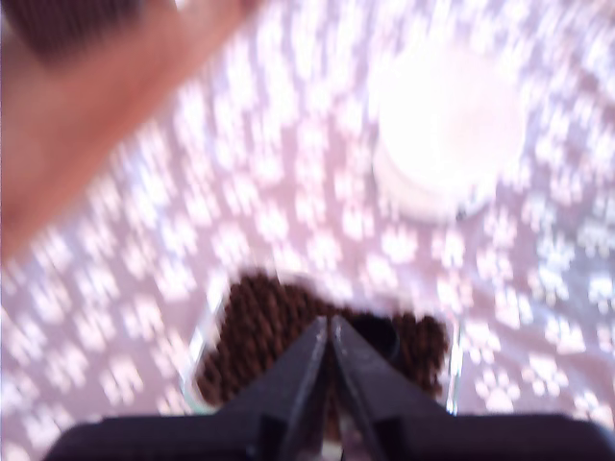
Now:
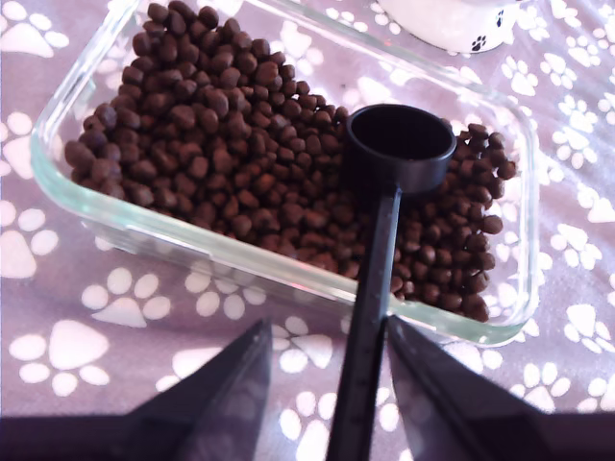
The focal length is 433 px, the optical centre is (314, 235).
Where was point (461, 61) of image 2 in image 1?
[448, 231]
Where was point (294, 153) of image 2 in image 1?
hidden
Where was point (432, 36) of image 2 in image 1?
[423, 218]
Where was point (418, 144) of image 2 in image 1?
[386, 340]
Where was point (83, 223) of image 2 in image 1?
hidden
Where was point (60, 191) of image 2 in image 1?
[196, 410]
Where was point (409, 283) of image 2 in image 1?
hidden
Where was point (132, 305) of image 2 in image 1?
hidden
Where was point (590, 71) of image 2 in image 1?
[570, 209]
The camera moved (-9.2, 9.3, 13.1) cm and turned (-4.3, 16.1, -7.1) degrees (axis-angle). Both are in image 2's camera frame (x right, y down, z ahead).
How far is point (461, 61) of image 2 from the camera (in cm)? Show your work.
In image 1: (448, 231)
Lens distortion: small
With the camera's turn undone = (448, 231) rotated by (4.3, -16.1, 7.1) degrees = (324, 208)
Disparity in y = 208 - 61 = 147 px
Pixels from centre = 208 - 235 = -27 px
Depth = (focal length * move down - pixels from centre * move ahead) / disparity = (433 * 9.3 - (-27) * 13.1) / 147 = (4026.9 - (-353.7)) / 147 = 4380.6 / 147 = 29.8 cm
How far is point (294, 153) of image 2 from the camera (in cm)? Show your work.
In image 1: hidden, so can't triangulate
Depth by eye: about 19.7 cm
